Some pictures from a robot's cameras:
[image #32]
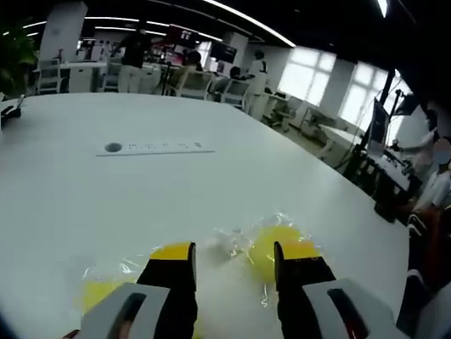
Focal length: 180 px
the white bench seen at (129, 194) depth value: 251 millimetres
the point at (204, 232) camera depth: 237 millimetres
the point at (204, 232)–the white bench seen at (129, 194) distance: 129 millimetres
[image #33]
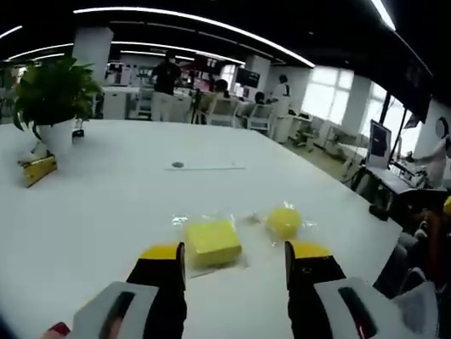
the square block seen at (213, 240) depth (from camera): 281 millimetres
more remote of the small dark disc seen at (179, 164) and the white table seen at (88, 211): The small dark disc
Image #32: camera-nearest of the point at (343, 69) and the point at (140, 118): The point at (140, 118)
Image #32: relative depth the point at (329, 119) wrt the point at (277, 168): 3492 millimetres
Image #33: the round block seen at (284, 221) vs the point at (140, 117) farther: The point at (140, 117)
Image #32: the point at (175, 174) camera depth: 329 millimetres
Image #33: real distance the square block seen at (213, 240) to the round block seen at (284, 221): 169 millimetres
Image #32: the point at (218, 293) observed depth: 163 millimetres
